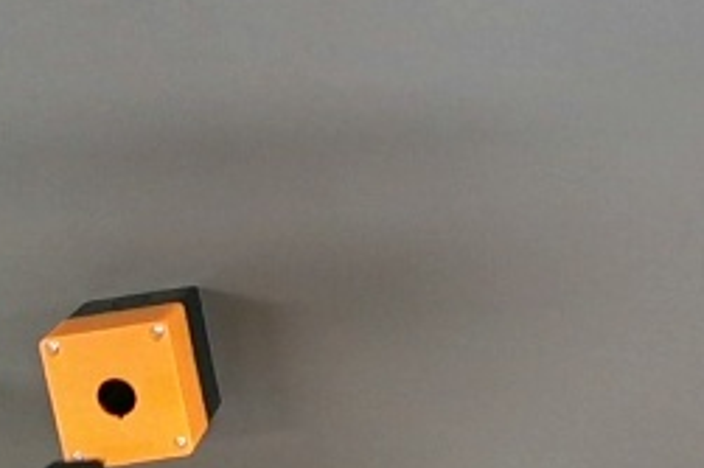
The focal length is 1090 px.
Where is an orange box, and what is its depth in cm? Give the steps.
Position in the image: (130, 362)
Opposite edges: (50, 396), (210, 365)
Apparent span = √((210 − 50)² + (396 − 365)²) = 163 px
True span ≈ 8.6 cm
Depth = focal length × true span / apparent span = 1090 × 8.6 / 163 = 57.5 cm
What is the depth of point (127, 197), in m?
0.639
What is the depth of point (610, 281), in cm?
64.5
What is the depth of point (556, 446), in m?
0.659
